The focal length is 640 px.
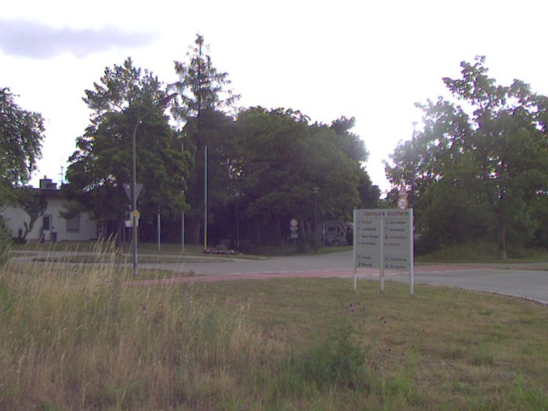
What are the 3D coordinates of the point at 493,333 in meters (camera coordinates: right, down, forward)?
(2.64, 1.52, 8.38)

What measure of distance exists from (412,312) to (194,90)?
39895mm

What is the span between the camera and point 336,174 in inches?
2106

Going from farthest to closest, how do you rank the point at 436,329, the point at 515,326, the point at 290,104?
the point at 290,104 > the point at 515,326 > the point at 436,329

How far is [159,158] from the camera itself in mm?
32184

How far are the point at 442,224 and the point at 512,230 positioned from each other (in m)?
4.42

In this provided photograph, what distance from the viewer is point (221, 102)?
157 ft

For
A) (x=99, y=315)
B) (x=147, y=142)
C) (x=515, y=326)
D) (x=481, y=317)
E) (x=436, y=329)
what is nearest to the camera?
(x=99, y=315)

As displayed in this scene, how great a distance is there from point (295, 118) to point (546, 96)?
27832mm

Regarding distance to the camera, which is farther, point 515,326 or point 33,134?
point 33,134

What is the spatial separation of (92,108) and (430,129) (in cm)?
2228

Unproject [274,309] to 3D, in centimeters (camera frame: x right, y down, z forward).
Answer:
(-2, 154, 1001)

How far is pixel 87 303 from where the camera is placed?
7.66 metres

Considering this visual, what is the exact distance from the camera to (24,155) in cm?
2078

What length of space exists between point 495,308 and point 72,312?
7001 mm

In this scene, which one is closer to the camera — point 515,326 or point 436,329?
point 436,329

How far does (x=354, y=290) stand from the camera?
554 inches

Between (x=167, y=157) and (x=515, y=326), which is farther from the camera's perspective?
(x=167, y=157)

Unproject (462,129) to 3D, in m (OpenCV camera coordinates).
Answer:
(9.14, -3.57, 33.66)

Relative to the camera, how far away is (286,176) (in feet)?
178

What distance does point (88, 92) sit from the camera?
4229 centimetres

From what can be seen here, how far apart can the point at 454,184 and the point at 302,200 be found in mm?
24395

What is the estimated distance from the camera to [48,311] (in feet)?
23.6
